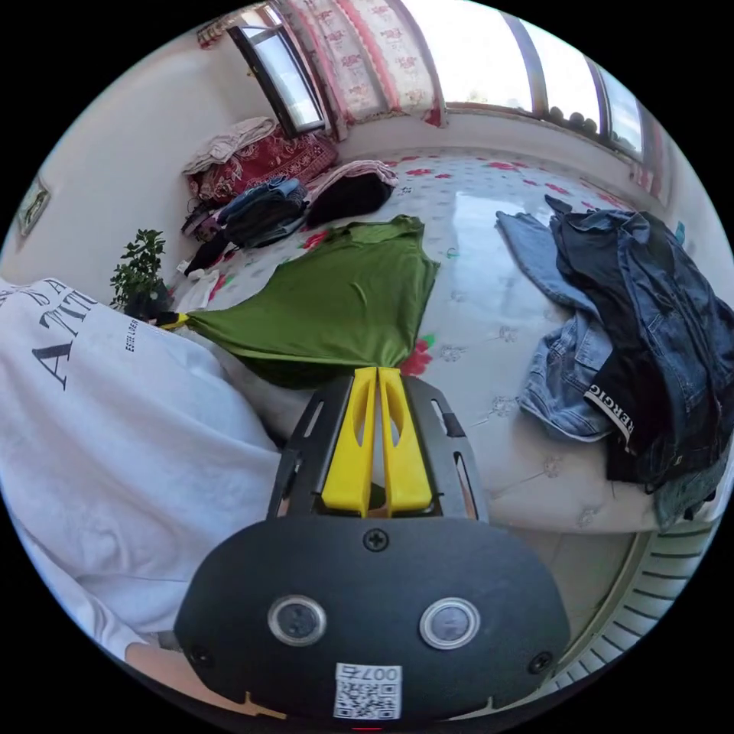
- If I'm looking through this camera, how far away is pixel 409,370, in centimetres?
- 32.1 cm.
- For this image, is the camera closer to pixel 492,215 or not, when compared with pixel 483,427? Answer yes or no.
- No.
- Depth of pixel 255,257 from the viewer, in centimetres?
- 71.1 cm.
